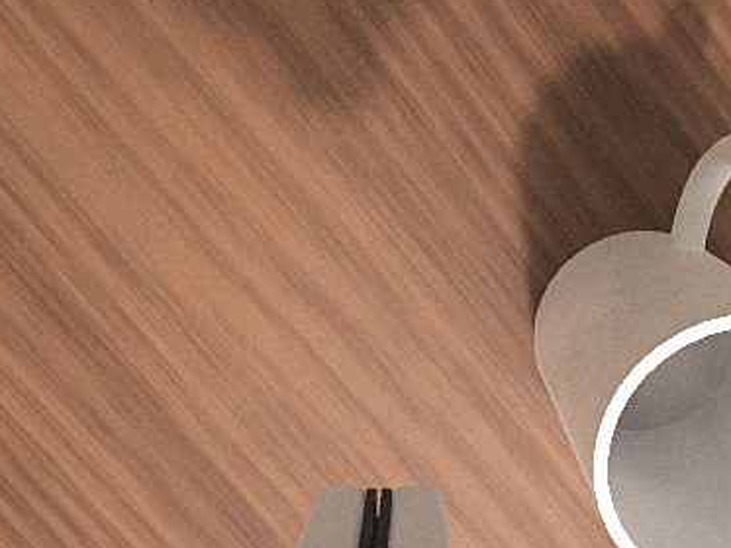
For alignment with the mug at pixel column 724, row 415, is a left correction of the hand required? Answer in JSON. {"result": false}
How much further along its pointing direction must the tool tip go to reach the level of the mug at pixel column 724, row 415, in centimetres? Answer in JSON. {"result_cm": 10.5}
